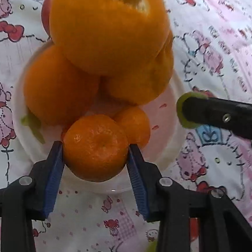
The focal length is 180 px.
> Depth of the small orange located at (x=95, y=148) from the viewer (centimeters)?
10 cm
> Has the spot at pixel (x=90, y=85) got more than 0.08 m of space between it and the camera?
Yes
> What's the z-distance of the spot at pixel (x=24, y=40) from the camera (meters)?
0.19 m
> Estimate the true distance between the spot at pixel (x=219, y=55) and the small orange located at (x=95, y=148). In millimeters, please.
280 mm
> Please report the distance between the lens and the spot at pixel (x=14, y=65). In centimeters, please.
18 cm
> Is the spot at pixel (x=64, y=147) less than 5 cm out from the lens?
No
